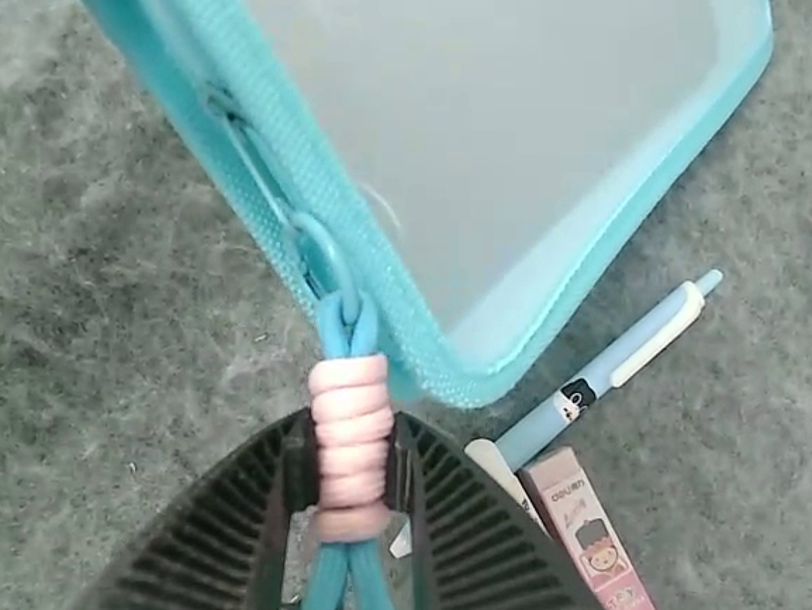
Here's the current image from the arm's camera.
Q: What's the grasp width for the blue-and-white ballpoint pen at (680, 310)?
A: 12 millimeters
Q: Depth to the blue-and-white ballpoint pen at (680, 310), please.
A: 212 millimeters
